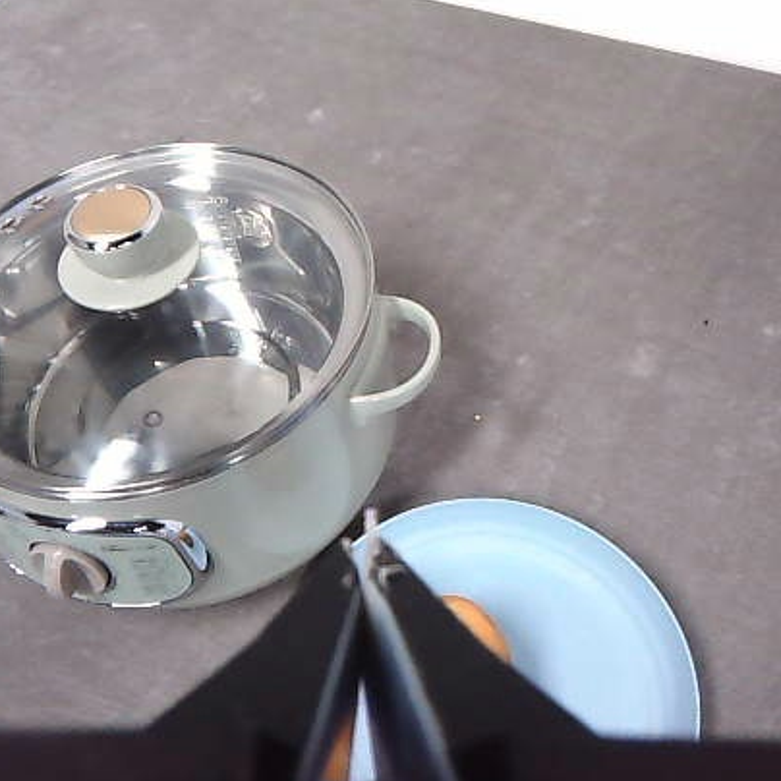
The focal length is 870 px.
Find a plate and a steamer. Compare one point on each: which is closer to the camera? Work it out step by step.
Plate: pixel (582, 611), depth ≈ 46.0 cm
Steamer: pixel (159, 379), depth ≈ 56.8 cm
Depths: 46.0 < 56.8
Answer: plate
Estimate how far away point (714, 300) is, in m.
0.59
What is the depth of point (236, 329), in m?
0.56
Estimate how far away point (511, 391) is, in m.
0.56
